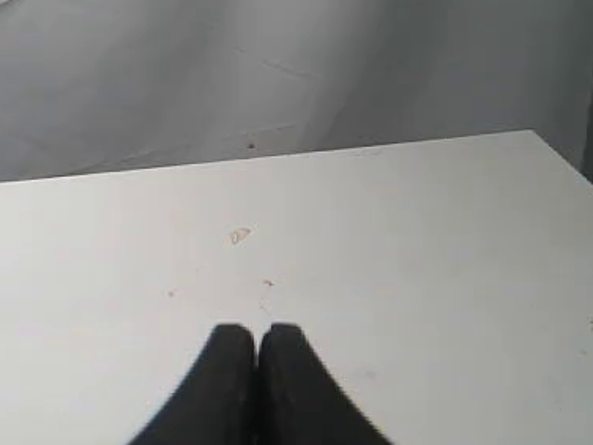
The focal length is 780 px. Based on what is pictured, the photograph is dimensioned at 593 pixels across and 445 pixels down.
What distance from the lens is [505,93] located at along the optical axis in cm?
101.1

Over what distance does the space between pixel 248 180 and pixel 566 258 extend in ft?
0.834

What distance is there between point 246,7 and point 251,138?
16.6 centimetres

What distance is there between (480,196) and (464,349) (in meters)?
0.190

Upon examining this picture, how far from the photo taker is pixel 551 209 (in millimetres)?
584

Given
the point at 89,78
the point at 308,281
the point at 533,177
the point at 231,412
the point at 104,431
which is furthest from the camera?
the point at 89,78

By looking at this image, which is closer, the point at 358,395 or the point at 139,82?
the point at 358,395

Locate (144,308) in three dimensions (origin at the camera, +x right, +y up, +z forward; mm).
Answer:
(-96, -54, 487)

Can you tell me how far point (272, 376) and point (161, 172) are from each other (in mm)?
573

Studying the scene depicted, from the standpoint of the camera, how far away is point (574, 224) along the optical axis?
561 mm

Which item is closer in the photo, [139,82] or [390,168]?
[390,168]

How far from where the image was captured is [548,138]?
1.055 m

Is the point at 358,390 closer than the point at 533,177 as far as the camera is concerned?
Yes

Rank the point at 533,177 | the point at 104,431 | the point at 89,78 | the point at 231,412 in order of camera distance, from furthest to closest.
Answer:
1. the point at 89,78
2. the point at 533,177
3. the point at 104,431
4. the point at 231,412

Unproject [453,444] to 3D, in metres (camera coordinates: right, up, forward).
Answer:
(0.074, -0.106, 0.381)

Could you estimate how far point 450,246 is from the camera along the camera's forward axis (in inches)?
21.34

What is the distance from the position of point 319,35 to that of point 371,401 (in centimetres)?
61.7

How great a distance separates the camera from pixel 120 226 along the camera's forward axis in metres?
0.584

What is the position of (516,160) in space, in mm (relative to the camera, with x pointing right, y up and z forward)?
(181, 52, 658)

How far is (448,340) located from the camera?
0.452 m

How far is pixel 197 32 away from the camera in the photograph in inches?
35.73

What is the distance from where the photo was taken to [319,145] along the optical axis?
100.8cm
